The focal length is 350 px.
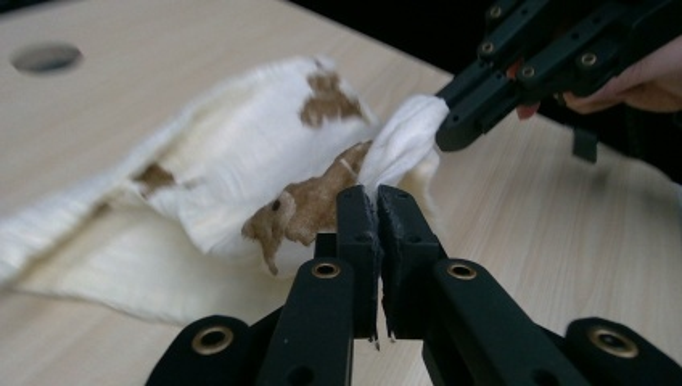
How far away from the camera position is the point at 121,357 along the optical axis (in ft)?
0.547

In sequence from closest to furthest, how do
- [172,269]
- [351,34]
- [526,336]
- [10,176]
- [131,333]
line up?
[526,336]
[131,333]
[172,269]
[10,176]
[351,34]

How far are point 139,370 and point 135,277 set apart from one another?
5.0cm

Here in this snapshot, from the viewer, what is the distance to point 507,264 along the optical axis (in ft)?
0.766

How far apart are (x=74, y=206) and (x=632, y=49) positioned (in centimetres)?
30.2

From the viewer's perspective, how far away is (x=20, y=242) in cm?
19.4

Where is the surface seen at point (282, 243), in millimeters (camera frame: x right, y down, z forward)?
(-24, 20, 141)

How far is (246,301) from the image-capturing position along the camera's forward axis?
19.3 centimetres

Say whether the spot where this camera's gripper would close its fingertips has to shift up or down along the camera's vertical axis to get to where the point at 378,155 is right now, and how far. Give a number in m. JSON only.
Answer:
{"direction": "up", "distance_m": 0.024}

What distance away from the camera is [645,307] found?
0.228 meters

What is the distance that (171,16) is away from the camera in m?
0.368

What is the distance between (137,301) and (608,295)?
0.290 m

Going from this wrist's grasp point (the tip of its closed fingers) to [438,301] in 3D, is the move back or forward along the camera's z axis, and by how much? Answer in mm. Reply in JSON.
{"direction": "back", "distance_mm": 45}

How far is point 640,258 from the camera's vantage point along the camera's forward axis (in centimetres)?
25.5

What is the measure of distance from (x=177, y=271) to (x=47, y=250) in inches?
2.86

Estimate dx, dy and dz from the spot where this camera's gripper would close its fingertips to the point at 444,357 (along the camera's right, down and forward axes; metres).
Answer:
(0.011, 0.025, -0.045)

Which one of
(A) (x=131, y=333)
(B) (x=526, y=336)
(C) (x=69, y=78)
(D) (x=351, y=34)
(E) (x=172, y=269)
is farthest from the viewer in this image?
(D) (x=351, y=34)

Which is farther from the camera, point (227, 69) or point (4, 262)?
point (227, 69)

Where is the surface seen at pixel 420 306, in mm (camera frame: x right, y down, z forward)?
(18, 25, 78)

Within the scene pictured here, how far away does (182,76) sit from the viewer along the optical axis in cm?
30.8

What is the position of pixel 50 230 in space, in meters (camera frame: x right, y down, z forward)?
(-0.169, 0.022, 0.201)

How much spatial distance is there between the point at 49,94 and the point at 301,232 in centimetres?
26.8

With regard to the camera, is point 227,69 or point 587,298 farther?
point 227,69

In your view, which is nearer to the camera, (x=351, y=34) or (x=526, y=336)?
(x=526, y=336)

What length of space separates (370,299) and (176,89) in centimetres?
28.6

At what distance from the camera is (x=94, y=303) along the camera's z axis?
0.591ft

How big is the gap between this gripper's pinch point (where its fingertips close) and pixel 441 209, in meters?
0.156
